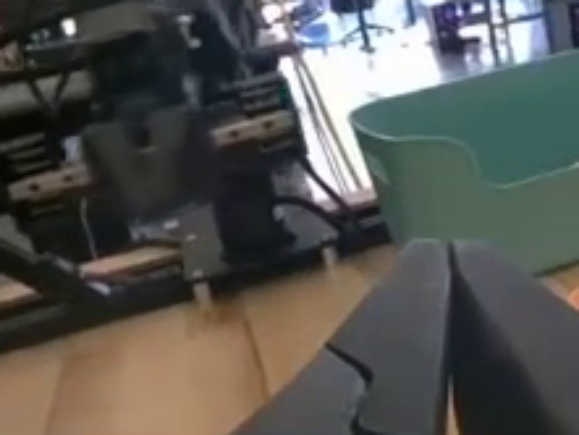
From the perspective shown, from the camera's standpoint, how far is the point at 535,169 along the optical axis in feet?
2.403

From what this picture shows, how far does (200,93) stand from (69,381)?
21.9cm

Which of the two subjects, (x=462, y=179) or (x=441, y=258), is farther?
(x=462, y=179)

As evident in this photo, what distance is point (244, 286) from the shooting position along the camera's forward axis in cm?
70.5

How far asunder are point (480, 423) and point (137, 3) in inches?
18.91

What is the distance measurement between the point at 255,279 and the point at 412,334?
62.8cm

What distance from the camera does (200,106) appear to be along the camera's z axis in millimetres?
506

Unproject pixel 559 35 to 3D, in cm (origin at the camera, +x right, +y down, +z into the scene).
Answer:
(169.9, -114.3, 513.2)

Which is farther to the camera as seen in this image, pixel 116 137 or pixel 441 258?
pixel 116 137

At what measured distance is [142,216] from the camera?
47.1cm

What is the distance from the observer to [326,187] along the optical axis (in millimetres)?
776

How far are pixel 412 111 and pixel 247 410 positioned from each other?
301 millimetres

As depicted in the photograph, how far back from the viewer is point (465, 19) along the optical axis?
5074mm

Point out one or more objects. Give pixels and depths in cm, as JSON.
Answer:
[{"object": "table", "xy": [132, 365], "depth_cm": 61.8}]

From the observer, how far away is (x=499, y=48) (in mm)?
5084

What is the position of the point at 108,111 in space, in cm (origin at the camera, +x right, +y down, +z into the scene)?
(-10.7, -6.5, 52.0)

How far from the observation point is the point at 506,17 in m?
5.115

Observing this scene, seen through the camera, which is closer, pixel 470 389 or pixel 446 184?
pixel 470 389
